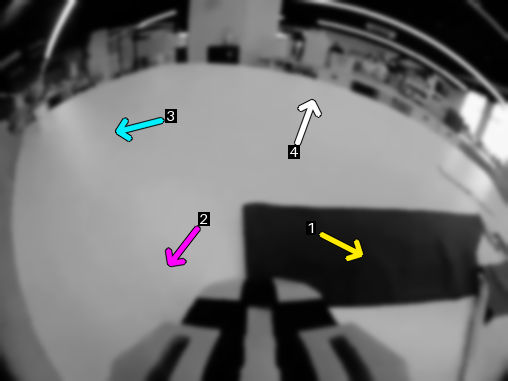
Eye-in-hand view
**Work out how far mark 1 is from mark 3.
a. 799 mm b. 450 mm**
b. 450 mm

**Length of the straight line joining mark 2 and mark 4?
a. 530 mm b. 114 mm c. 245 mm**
a. 530 mm

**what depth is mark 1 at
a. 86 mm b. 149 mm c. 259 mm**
b. 149 mm

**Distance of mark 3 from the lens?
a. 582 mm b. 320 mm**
b. 320 mm

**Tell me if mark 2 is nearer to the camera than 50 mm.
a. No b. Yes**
a. No

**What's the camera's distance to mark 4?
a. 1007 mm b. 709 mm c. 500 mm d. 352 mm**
c. 500 mm

